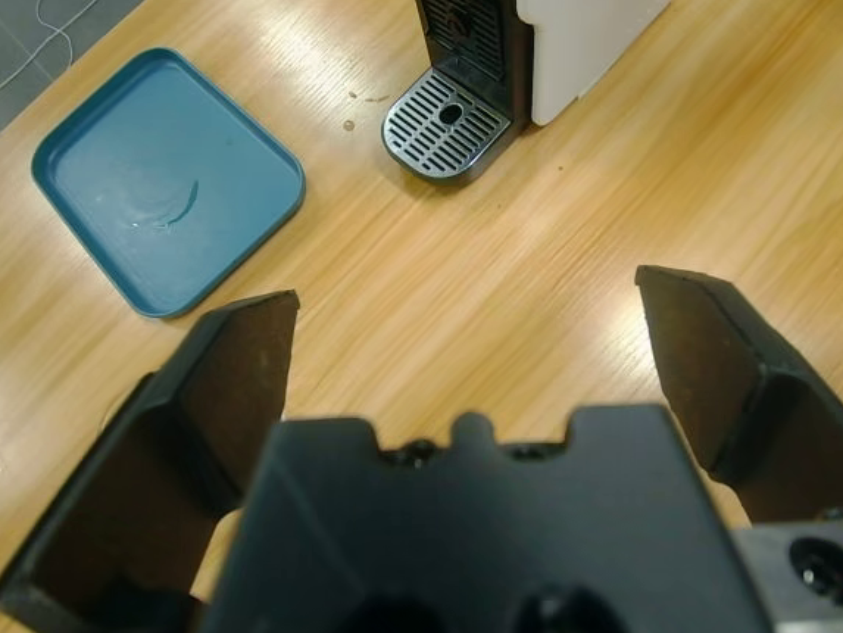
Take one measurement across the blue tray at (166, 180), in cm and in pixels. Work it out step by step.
Real span: about 17.3 cm
Opposite edges: (88, 250), (240, 109)
Span in pixels = sqrt((240 - 88)^2 + (250 - 109)^2) = 207 px
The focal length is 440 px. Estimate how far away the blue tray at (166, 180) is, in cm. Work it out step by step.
Depth = focal length * real span / span in pixels = 440 * 17.3 / 207 = 36.8 cm
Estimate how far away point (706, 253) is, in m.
0.310
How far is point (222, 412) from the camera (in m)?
0.086
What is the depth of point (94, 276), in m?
0.357
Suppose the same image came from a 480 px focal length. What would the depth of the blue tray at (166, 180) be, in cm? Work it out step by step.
Depth = focal length * real span / span in pixels = 480 * 17.3 / 207 = 40.1 cm
